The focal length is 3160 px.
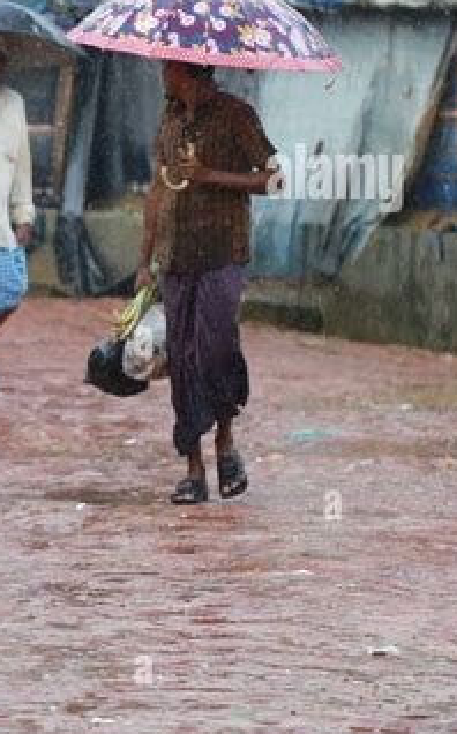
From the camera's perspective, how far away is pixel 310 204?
23.8 m

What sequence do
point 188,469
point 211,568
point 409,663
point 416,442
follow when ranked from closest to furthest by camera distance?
point 409,663
point 211,568
point 188,469
point 416,442

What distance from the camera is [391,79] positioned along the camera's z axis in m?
23.7

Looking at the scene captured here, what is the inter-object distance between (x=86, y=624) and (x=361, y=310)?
518 inches

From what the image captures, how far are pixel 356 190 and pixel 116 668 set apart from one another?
47.9 feet

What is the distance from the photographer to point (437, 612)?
33.4ft

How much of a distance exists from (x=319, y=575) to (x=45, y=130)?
52.8ft

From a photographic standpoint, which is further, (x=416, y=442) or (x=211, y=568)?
(x=416, y=442)

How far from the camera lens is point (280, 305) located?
23.9 meters

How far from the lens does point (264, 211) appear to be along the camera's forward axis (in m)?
24.4

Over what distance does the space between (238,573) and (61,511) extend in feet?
5.88

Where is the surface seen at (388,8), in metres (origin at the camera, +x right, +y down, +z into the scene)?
(1.19, -2.66, 23.35)

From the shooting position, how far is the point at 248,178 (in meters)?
12.6

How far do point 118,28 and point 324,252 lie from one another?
37.1 feet

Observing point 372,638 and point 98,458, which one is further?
point 98,458

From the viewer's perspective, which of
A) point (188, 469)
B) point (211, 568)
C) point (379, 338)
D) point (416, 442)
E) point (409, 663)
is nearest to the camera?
point (409, 663)

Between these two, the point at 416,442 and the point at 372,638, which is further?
the point at 416,442

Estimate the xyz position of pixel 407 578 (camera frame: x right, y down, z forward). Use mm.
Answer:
(614, 724, 10884)

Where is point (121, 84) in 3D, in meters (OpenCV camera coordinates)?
(-0.89, -2.34, 26.16)

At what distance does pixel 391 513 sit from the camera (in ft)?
41.4

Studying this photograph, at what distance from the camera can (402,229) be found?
22.6 metres

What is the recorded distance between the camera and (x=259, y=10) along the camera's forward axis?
12.6m

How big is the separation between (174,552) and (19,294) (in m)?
4.60
